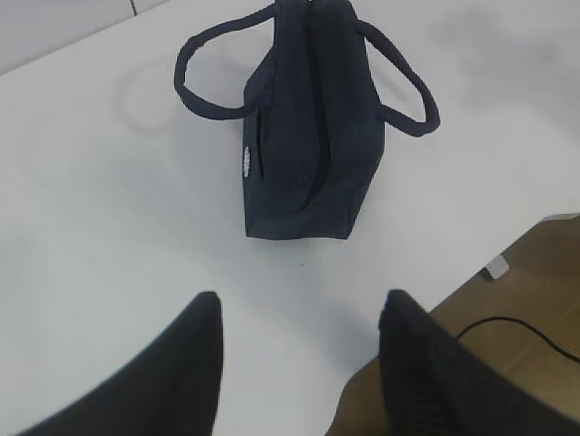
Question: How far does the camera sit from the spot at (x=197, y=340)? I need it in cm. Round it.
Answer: 9 centimeters.

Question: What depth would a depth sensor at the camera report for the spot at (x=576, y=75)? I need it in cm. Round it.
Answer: 72 centimeters.

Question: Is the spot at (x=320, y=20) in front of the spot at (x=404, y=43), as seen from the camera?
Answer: Yes.

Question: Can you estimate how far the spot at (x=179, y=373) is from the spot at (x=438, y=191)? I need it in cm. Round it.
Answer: 58 centimeters.

